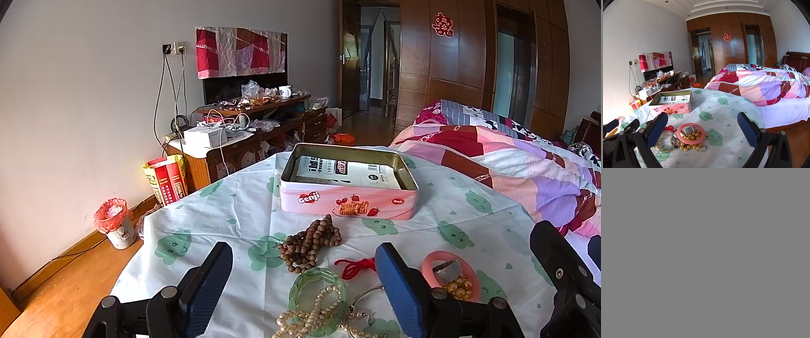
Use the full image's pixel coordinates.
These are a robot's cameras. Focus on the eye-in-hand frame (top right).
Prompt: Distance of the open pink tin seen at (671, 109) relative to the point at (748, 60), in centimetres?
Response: 284.9

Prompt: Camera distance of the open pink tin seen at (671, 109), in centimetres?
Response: 31.5

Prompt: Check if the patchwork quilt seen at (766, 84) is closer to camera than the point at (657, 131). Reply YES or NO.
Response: NO.

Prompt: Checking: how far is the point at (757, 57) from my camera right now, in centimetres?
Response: 306.6

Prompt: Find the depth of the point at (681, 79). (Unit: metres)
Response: 1.956

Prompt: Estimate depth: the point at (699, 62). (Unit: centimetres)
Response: 386.0

